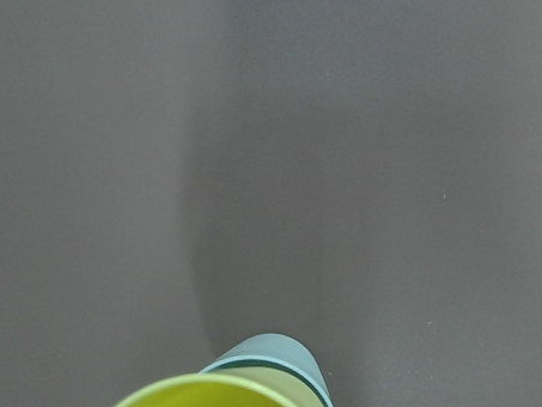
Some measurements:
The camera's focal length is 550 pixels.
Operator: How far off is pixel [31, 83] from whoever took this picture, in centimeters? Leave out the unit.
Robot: 34.5
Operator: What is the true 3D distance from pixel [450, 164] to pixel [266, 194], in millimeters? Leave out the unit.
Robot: 111
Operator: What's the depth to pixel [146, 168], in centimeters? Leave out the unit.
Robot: 33.9
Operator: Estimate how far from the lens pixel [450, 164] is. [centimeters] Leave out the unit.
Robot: 32.2
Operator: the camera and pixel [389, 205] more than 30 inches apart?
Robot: Nope.
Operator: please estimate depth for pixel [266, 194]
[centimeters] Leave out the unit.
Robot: 33.2
